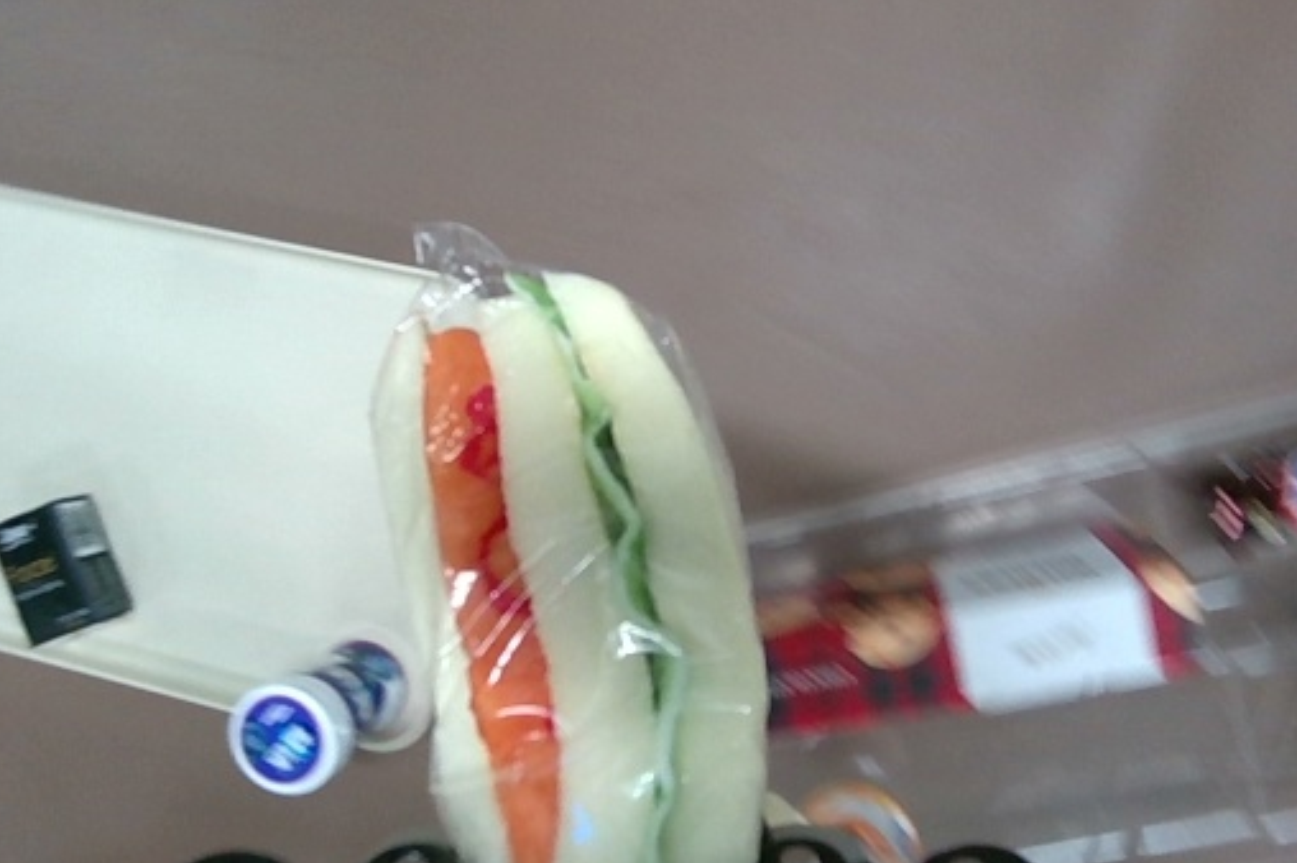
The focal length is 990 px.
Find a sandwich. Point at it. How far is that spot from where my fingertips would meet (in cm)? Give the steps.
Where the fingertips would meet: pixel (643, 776), depth ≈ 15.5 cm
Sandwich: pixel (550, 455), depth ≈ 14.2 cm
Ahead = object depth − fingertip depth = 14.2 − 15.5 = -1.3 cm
Right of the fingertips ≈ -1.3 cm
Down from the fingertips ≈ -5.1 cm
Total distance = √(ahead² + right² + down²) = √((-1.3)² + (-1.3)² + (-5.1)²) = 5.4 cm
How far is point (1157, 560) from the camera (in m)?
0.40
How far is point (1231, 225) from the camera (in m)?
0.47
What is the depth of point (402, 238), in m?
0.53
